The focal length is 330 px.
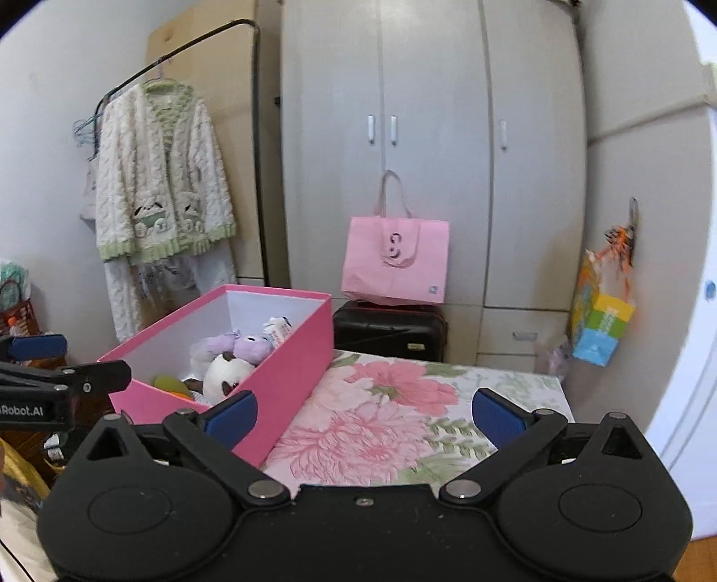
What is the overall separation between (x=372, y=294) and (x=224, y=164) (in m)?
0.841

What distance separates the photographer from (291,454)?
0.344 m

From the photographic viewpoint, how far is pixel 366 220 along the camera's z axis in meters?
1.034

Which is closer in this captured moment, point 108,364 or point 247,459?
point 108,364

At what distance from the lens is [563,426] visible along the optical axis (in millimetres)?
76

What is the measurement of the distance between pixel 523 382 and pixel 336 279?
83.5cm

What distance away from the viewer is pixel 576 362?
0.988 meters

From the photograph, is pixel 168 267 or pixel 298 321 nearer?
pixel 298 321

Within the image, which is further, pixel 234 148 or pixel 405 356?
pixel 234 148

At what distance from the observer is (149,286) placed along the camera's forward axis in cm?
141.5

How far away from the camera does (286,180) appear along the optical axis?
1.078 m

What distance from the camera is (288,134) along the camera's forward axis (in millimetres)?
1010

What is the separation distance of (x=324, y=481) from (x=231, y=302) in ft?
1.205

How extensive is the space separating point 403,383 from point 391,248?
614 millimetres

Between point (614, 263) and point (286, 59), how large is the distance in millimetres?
1218

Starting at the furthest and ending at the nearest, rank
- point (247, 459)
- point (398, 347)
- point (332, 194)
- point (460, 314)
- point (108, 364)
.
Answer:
point (460, 314)
point (332, 194)
point (398, 347)
point (247, 459)
point (108, 364)

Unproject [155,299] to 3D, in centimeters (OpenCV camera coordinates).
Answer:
(-104.7, -9.5, 144.6)

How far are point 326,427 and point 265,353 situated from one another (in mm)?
120

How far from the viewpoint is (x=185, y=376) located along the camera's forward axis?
1.524 ft

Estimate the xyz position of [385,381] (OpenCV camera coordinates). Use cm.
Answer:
(3.1, 9.2, 47.9)

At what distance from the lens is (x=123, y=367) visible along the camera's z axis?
0.520 feet

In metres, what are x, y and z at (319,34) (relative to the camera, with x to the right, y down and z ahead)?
(-0.153, -0.982, 0.837)

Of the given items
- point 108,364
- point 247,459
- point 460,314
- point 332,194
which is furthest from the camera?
point 460,314
